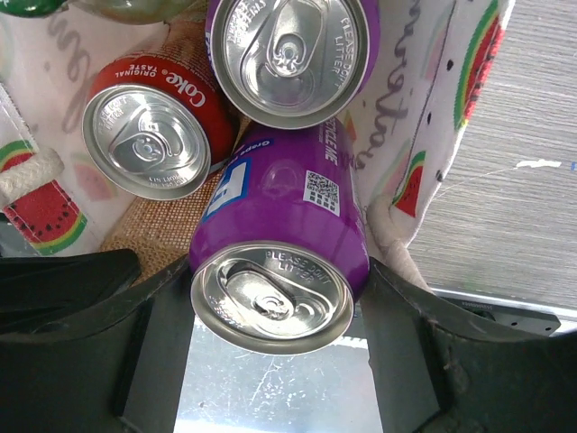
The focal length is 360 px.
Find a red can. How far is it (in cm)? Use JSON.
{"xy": [160, 124], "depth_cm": 14.1}
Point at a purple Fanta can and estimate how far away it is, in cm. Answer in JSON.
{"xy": [279, 257], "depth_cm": 10.5}
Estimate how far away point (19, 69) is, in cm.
14.5
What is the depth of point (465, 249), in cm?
33.3
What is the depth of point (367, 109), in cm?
18.0
